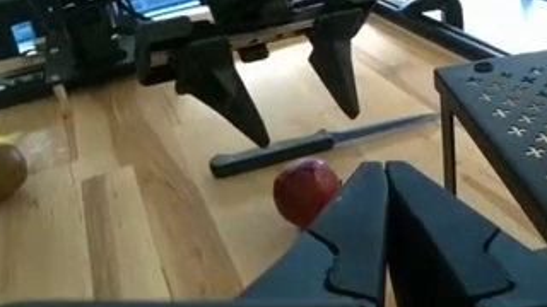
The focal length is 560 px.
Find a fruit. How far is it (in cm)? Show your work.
Position in the image: (306, 181)
Opposite edges: (280, 213), (327, 166)
Span in pixels = sqrt((327 - 280)**2 + (213 - 166)**2) = 66 px
Physical span ~ 4.5 cm
Distance from the camera = focal length * physical span / span in pixels = 560 * 4.5 / 66 = 38.2 cm
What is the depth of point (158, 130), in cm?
55.3
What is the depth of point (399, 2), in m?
0.760
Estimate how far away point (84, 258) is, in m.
0.390
